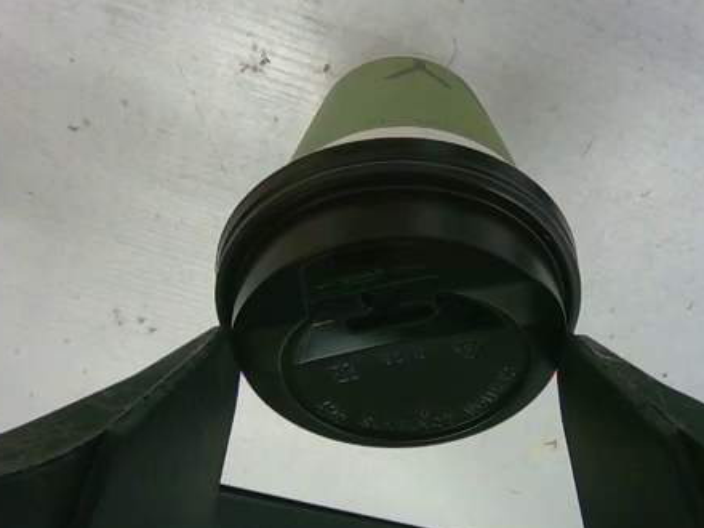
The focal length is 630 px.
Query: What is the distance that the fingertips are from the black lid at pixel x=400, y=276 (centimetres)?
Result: 2.9 centimeters
